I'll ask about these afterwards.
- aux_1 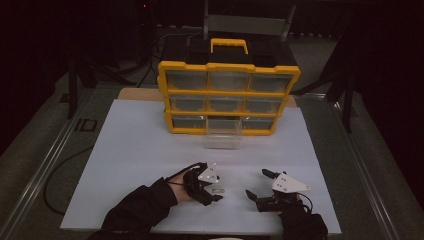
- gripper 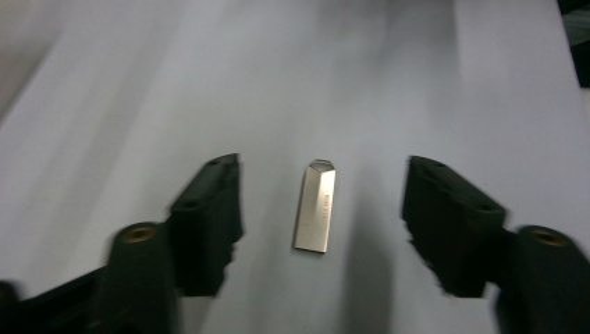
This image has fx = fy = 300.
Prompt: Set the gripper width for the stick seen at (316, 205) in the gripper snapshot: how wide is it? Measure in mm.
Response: About 14mm

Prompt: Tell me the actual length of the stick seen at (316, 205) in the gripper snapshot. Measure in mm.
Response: About 39mm

